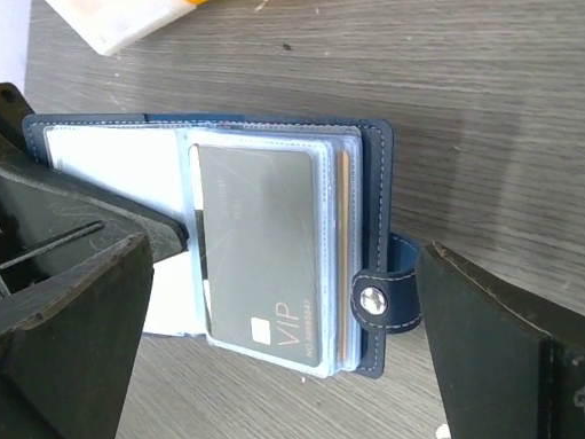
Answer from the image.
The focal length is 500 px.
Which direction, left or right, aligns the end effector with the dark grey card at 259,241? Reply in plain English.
Going by the photo, left.
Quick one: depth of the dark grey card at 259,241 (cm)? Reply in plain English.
Its depth is about 19.4 cm.
